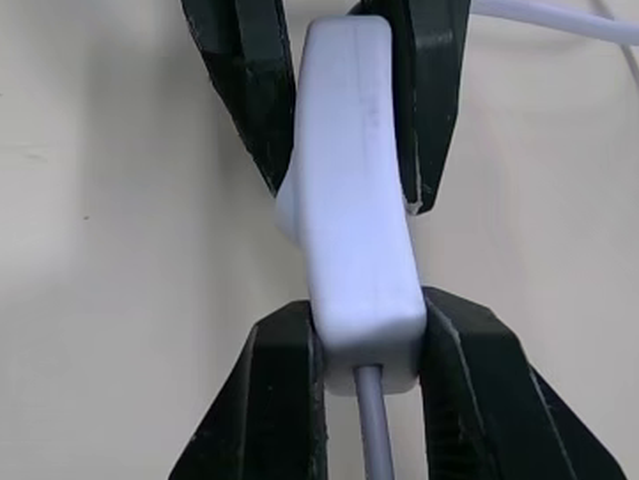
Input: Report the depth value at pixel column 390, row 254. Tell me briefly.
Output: I'd estimate 9.1 cm.
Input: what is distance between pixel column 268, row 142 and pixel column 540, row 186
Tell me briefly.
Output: ~10.9 cm
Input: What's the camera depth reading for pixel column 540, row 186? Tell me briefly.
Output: It's roughly 20.4 cm from the lens.
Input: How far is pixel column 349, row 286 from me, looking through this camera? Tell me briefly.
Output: Somewhere near 8.8 cm.
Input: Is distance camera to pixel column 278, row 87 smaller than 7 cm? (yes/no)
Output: No.
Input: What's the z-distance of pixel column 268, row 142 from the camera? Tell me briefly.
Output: 12.3 cm.
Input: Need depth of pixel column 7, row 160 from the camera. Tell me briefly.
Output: Depth: 16.5 cm.
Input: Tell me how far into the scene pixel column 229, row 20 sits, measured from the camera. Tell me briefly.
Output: Close to 11.9 cm.
